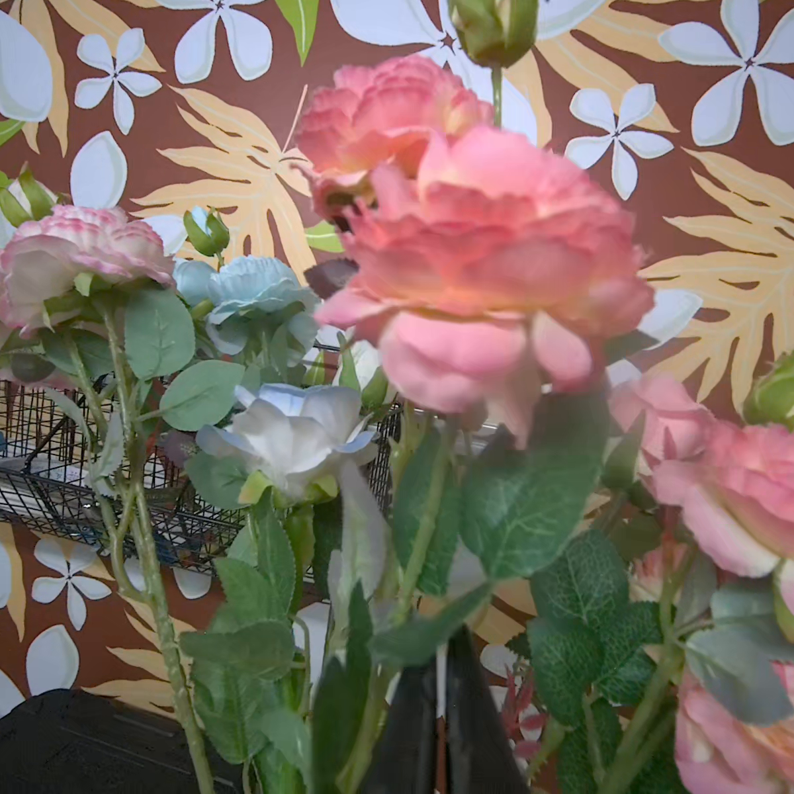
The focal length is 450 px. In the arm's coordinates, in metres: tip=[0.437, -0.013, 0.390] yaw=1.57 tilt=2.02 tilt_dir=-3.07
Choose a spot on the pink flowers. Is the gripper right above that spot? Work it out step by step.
Pink flowers: at (485, 275)
Where the gripper would land: (440, 650)
Error right in the picture ≈ -0.004 m
Error up in the picture ≈ -0.019 m (as if seen from straight overhead; perspective puts the point's pixel above the landing spot)
Picture right, in the arm's axes = (cos(yaw), sin(yaw)) = (cos(1.57), sin(1.57)) = (0.001, 1.000)
Picture up, in the arm's axes = (-sin(yaw), cos(yaw)) = (-1.000, 0.001)
Move = error right * picture right + error up * picture up = -0.004 * (0.001, 1.000) + (-0.019) * (-1.000, 0.001) = (0.019, -0.004) m
Target = tip + move = (0.437, -0.013) + (0.019, -0.004) = (0.456, -0.017) m
Distance to move = sqrt(0.019^2 + (-0.004)^2) = 0.019 m
Lined up (within 0.02 m)? 0.019 < 0.02, so yes
